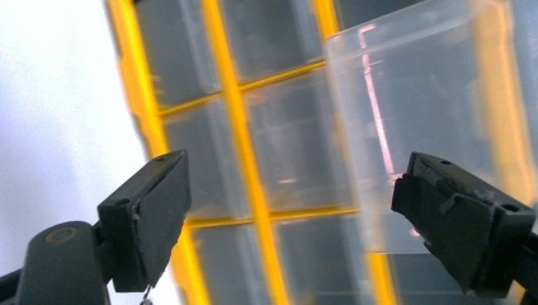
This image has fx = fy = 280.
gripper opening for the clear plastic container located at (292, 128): 7.2 cm
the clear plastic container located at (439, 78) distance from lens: 19.5 cm
